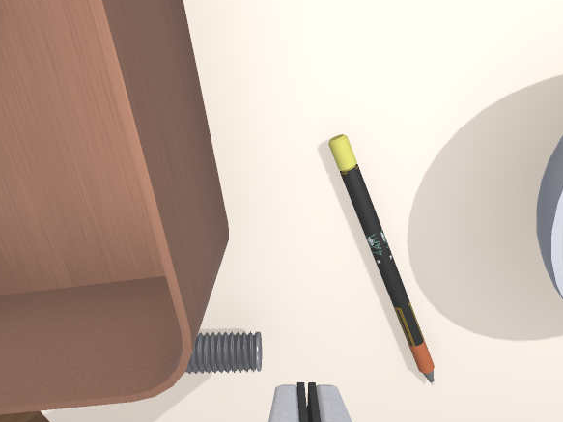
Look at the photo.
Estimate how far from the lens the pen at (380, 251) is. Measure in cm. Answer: approximately 15.2 cm
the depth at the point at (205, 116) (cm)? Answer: approximately 14.0 cm
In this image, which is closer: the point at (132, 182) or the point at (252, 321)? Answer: the point at (132, 182)
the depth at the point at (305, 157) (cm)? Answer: approximately 14.7 cm
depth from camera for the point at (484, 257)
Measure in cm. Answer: approximately 16.0 cm
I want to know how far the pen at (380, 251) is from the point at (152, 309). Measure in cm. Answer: approximately 8.7 cm
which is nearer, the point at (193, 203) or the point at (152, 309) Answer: the point at (193, 203)
